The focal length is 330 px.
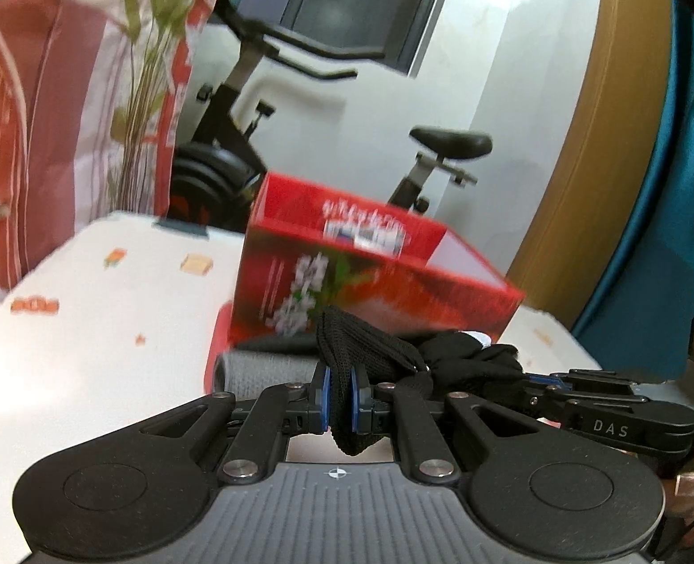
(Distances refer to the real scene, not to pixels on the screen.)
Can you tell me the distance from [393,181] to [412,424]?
1.190 m

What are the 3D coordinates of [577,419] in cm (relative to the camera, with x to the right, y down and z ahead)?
(12.5, 7.3, 13.6)

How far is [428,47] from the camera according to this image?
3.140 ft

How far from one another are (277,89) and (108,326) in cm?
100.7

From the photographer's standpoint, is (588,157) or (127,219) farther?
(588,157)

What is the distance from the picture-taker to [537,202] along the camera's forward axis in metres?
0.725

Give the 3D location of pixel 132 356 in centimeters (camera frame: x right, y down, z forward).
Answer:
(-18.7, 6.4, 24.1)

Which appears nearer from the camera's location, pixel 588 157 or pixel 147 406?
pixel 147 406

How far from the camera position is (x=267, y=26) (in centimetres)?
50.2

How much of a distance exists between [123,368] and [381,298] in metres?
0.241

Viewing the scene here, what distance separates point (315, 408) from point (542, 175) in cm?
86.8

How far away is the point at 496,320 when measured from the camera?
0.345 metres

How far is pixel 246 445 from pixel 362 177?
1.175m

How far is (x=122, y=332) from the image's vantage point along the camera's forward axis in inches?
10.18

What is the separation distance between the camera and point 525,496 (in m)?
0.044

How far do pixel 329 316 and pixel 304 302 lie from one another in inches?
5.64

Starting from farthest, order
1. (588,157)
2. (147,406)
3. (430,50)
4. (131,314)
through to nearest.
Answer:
1. (430,50)
2. (588,157)
3. (131,314)
4. (147,406)

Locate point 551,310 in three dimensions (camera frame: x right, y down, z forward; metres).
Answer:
(0.567, 0.074, 0.791)

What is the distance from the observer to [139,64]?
0.363 metres

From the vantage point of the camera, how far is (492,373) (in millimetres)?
182

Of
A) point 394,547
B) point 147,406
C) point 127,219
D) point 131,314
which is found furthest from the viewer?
point 127,219

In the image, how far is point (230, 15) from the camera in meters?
0.563
